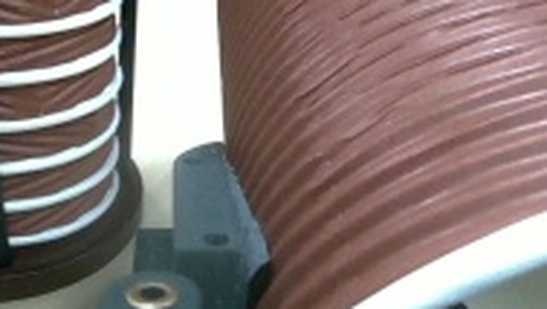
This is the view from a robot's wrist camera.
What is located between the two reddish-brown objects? A dark grey block-like part
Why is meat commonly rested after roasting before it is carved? Resting helps the meat retain its juices when it is carved.
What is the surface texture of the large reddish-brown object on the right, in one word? Ribbed
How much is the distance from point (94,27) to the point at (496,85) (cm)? 13.9cm
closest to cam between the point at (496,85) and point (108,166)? the point at (496,85)
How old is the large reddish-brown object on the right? The age of that object cannot be determined from the photo.
